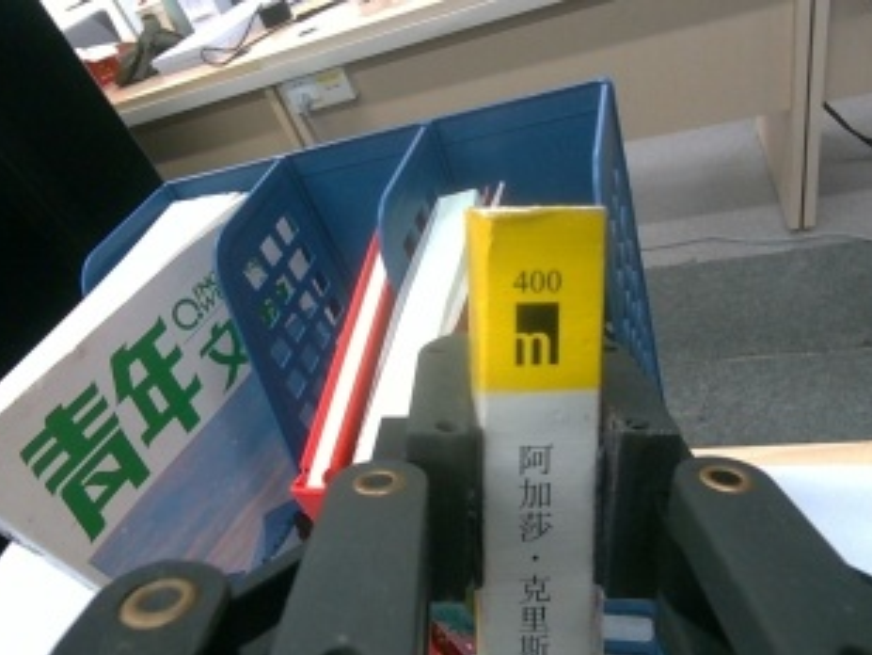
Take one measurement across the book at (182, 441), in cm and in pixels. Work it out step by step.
True span ≈ 14.6 cm
Edge pixels: (63, 323), (264, 522)
Span in the image = √((264 − 63)² + (522 − 323)²) = 283 px
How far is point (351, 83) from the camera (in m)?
1.482
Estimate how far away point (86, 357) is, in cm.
26.3
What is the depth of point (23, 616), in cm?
51.6
